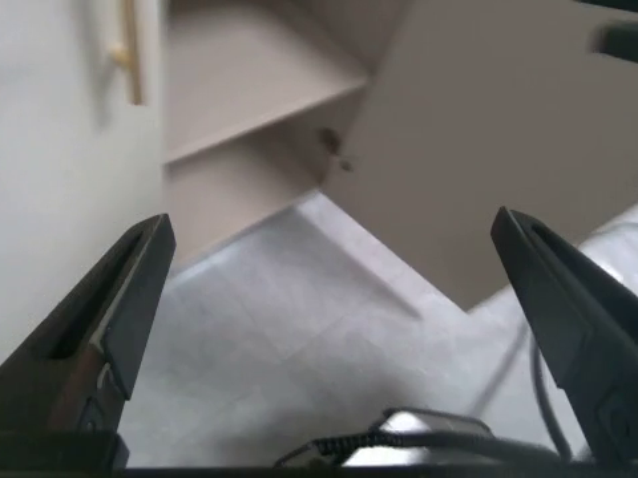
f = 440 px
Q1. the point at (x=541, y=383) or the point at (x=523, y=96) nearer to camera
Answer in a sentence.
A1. Comparing the point at (x=541, y=383) with the point at (x=523, y=96), the nearer to the camera is the point at (x=523, y=96).

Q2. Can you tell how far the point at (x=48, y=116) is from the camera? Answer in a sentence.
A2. By my estimate, the point at (x=48, y=116) is 32.1 centimeters from the camera.

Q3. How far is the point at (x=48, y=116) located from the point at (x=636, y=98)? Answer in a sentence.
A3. The distance separating the point at (x=48, y=116) and the point at (x=636, y=98) is roughly 60.0 centimeters.

